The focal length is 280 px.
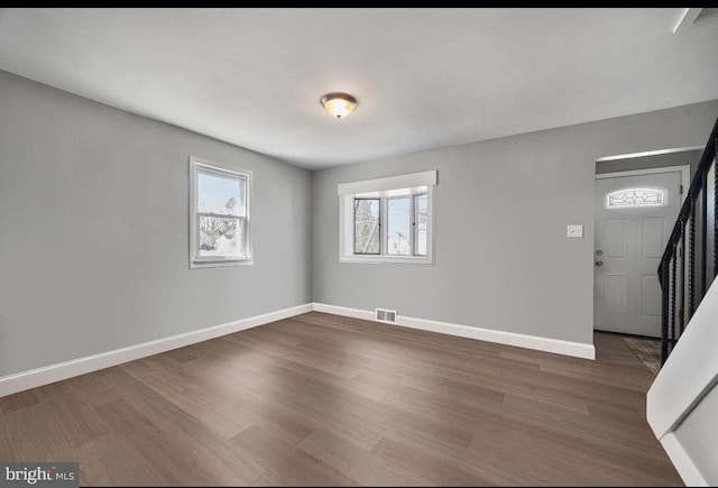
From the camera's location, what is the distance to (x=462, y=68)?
6.46ft

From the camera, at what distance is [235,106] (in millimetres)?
2514

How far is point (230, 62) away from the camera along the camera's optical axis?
1.91 metres

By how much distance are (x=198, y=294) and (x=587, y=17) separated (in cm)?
391

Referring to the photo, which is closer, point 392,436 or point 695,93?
point 392,436

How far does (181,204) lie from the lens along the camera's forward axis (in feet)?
9.99

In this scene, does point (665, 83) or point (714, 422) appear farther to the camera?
point (665, 83)

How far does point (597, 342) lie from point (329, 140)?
3.89 m

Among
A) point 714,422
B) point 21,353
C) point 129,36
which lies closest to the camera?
point 714,422

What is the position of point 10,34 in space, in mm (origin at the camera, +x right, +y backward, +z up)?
(-2044, -1663, 1231)

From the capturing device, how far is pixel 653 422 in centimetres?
167

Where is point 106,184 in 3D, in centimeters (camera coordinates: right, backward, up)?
(-226, -253, 53)

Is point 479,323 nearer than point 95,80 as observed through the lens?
No

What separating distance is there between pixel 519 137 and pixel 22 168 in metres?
4.41

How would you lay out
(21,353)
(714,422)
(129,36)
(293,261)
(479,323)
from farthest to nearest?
1. (293,261)
2. (479,323)
3. (21,353)
4. (129,36)
5. (714,422)

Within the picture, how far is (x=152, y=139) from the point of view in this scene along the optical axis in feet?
9.23

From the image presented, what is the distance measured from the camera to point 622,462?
4.53 feet

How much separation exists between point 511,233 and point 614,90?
146cm

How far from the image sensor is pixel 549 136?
296 cm

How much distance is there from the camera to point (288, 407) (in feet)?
6.10

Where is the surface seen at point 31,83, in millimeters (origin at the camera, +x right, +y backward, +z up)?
(-2467, -2139, 1210)

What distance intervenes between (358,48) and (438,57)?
526 millimetres

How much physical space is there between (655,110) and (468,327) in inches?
106
